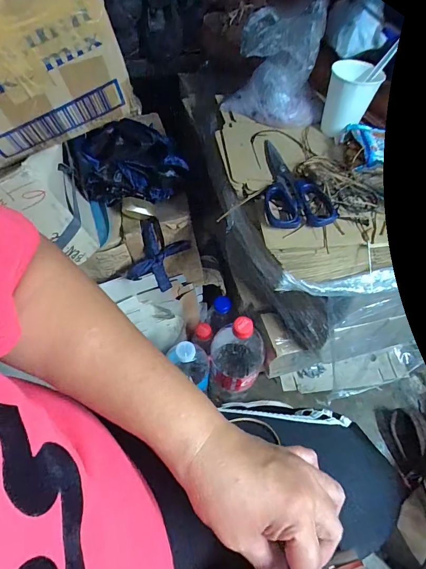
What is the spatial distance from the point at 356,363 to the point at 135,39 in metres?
0.837

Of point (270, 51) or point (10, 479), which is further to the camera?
point (270, 51)

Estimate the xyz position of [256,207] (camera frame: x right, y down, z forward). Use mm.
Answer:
(55, -98, 451)

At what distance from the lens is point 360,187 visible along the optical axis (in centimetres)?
46.2

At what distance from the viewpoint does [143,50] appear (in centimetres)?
74.7

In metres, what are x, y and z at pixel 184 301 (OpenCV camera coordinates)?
(-0.052, 0.031, 0.659)

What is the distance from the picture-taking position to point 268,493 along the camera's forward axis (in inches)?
8.72

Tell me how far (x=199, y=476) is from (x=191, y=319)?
46.8 cm

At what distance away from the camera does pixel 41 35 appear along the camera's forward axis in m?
0.330

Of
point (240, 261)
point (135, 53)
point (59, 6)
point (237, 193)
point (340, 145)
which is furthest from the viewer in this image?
point (135, 53)

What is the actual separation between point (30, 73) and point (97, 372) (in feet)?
1.025

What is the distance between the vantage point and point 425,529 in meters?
0.567

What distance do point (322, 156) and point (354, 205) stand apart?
10.5 cm

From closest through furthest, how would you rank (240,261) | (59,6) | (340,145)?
(59,6) < (340,145) < (240,261)

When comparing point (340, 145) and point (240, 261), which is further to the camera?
point (240, 261)

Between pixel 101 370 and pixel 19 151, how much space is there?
32.7 cm

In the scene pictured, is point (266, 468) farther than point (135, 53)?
No

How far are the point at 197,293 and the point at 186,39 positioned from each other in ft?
1.775

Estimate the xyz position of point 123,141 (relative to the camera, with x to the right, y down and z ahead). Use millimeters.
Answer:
(-128, -204, 506)

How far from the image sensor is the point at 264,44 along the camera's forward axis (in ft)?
1.592

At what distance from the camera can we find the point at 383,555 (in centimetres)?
59.6

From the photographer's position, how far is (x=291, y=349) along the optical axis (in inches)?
23.88

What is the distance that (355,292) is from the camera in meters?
0.426
